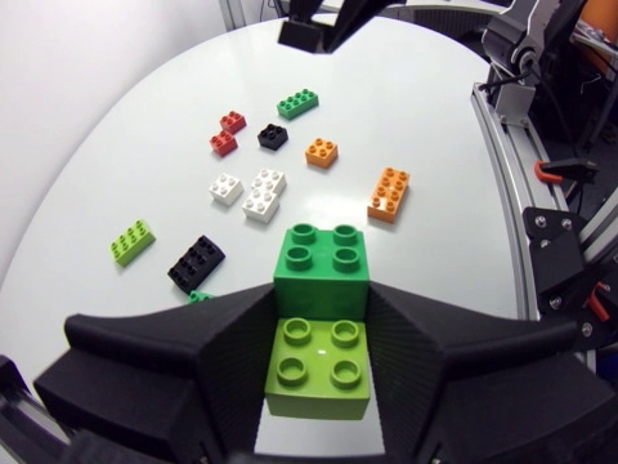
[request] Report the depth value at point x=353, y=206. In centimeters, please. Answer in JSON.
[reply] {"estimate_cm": 33.5}
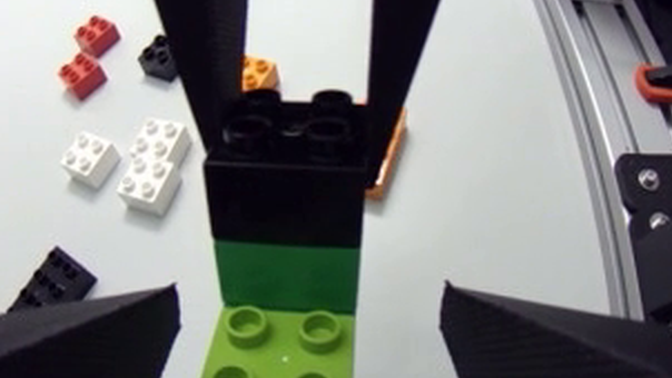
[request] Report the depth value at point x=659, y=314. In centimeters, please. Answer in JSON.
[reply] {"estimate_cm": 21.7}
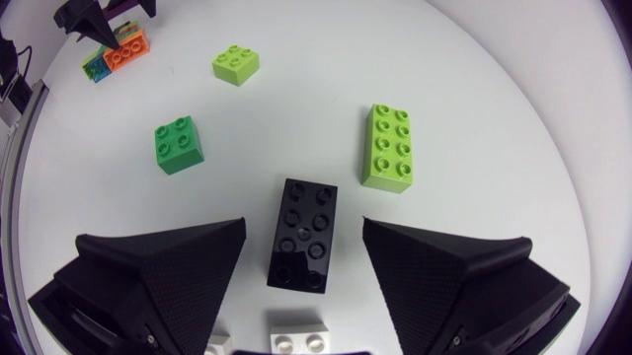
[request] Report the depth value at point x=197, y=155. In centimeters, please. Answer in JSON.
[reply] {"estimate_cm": 14.2}
